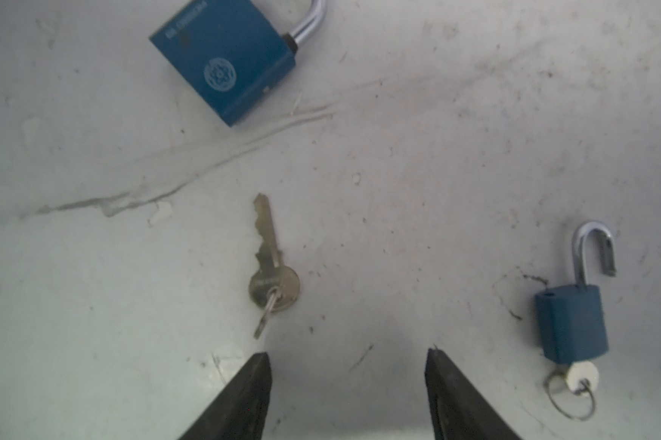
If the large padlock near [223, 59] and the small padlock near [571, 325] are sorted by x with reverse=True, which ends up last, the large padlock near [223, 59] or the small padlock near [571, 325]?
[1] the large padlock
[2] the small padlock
1
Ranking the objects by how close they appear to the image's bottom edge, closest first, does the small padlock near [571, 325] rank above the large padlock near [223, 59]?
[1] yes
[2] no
1
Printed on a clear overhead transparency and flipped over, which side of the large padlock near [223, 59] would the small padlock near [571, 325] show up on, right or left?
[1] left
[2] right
1
